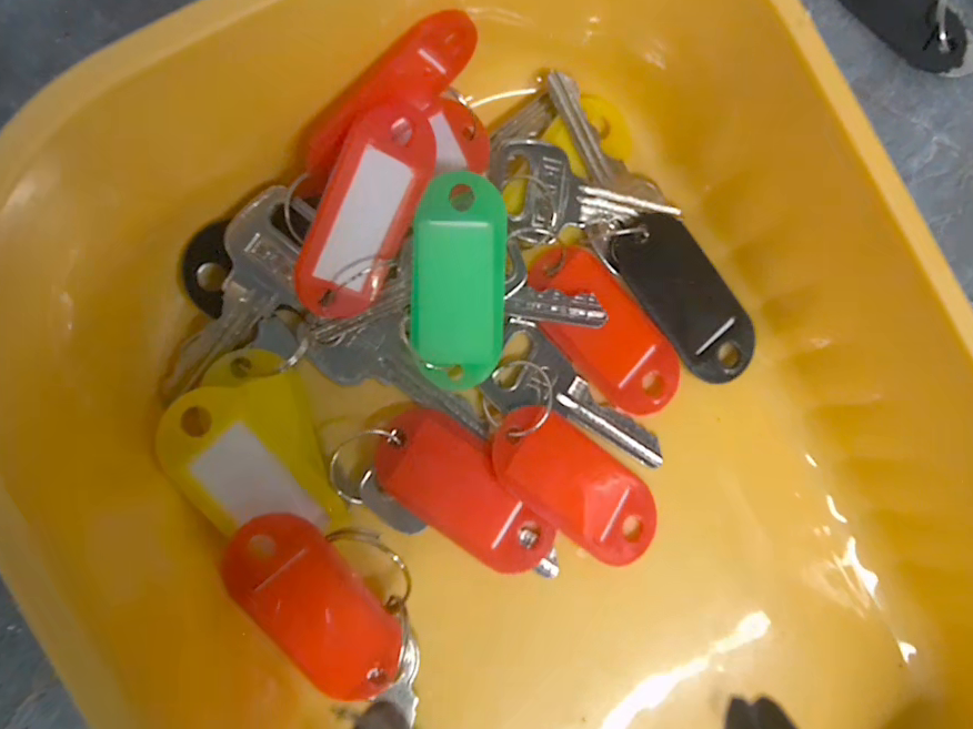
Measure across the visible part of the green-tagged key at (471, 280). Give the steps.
Physical span: about 2.2 cm
Edge pixels: (412, 279), (505, 282)
Apparent span = sqrt((505 - 412)^2 + (282 - 279)^2) = 93 px
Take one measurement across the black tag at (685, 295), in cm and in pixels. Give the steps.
Physical span: about 4.9 cm
Edge pixels: (631, 223), (742, 372)
Apparent span = sqrt((742 - 631)^2 + (372 - 223)^2) = 186 px
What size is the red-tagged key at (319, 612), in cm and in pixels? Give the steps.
Physical span: about 4.9 cm
Edge pixels: (241, 526), (387, 687)
Apparent span = sqrt((387 - 241)^2 + (687 - 526)^2) = 217 px
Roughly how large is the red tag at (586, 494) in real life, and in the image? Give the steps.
Physical span: about 4.8 cm
Edge pixels: (499, 426), (649, 543)
Apparent span = sqrt((649 - 499)^2 + (543 - 426)^2) = 190 px
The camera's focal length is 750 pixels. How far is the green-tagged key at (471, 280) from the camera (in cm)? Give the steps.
Depth = focal length * physical span / apparent span = 750 * 2.2 / 93 = 17.7 cm
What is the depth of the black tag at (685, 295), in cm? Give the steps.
Depth = focal length * physical span / apparent span = 750 * 4.9 / 186 = 19.8 cm
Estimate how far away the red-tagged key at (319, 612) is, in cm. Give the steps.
Depth = focal length * physical span / apparent span = 750 * 4.9 / 217 = 16.9 cm
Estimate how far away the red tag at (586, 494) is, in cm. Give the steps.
Depth = focal length * physical span / apparent span = 750 * 4.8 / 190 = 18.9 cm
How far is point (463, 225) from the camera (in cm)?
17.7
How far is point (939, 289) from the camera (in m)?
0.150
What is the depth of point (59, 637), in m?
0.108
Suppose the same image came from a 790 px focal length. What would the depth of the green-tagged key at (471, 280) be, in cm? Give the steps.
Depth = focal length * physical span / apparent span = 790 * 2.2 / 93 = 18.7 cm
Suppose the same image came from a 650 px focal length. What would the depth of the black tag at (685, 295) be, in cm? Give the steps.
Depth = focal length * physical span / apparent span = 650 * 4.9 / 186 = 17.1 cm
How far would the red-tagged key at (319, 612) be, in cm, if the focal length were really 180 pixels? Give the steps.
Depth = focal length * physical span / apparent span = 180 * 4.9 / 217 = 4.1 cm
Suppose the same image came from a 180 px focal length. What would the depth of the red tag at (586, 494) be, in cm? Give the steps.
Depth = focal length * physical span / apparent span = 180 * 4.8 / 190 = 4.5 cm
